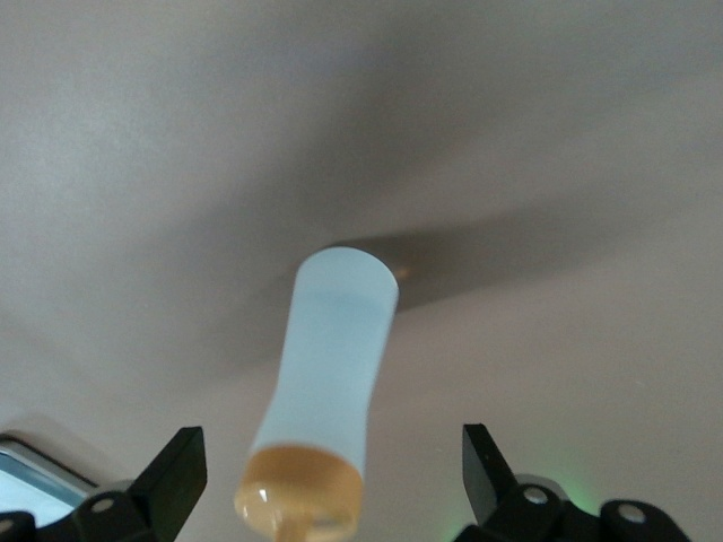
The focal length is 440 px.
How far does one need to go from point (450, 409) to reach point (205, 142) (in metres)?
0.283

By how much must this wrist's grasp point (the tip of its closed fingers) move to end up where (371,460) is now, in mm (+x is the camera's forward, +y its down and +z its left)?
(276, 129, -18)

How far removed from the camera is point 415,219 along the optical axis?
268 millimetres

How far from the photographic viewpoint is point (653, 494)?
0.416 metres

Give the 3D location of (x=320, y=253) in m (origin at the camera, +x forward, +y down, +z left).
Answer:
(0.290, -0.013, 0.029)

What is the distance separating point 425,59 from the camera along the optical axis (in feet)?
0.697

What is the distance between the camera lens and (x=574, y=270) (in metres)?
0.275

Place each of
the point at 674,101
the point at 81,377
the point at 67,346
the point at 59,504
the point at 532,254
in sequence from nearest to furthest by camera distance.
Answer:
the point at 674,101
the point at 532,254
the point at 67,346
the point at 81,377
the point at 59,504

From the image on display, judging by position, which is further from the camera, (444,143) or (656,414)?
(656,414)

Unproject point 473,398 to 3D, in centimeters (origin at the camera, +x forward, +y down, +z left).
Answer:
(36.2, 10.4, -9.1)

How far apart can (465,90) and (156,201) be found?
0.663 feet

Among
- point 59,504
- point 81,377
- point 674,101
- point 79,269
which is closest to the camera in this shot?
point 674,101

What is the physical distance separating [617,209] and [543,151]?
5.8cm

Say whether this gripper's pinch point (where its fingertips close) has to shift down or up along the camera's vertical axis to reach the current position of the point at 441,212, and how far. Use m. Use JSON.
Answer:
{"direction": "up", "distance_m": 0.096}

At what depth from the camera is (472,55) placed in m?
0.209

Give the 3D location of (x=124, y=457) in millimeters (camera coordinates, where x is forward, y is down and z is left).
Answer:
(502, 215, 278)

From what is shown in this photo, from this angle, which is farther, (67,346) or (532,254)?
(67,346)

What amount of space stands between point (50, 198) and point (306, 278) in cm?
18.2

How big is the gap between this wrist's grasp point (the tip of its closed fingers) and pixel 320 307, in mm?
103

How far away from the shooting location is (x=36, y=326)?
14.80 inches

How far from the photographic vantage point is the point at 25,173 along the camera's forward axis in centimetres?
28.1

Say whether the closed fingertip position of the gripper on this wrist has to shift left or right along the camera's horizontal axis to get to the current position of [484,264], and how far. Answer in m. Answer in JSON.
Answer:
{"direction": "right", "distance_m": 0.088}

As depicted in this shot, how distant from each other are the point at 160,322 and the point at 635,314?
13.84 inches

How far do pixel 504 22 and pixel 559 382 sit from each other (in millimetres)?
259

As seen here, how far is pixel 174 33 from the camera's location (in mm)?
219

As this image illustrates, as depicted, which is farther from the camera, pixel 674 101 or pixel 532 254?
pixel 532 254

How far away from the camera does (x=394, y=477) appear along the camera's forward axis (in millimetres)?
454
